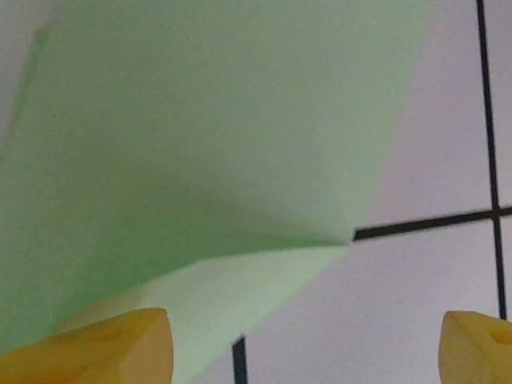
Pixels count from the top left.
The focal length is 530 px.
**Question:** Tell me how the hand must move, in its own frame, to be at the green sheet at x=212, y=94.
**Answer:** Left by 2.5 centimeters, up by 2.1 centimeters and forward by 6.4 centimeters

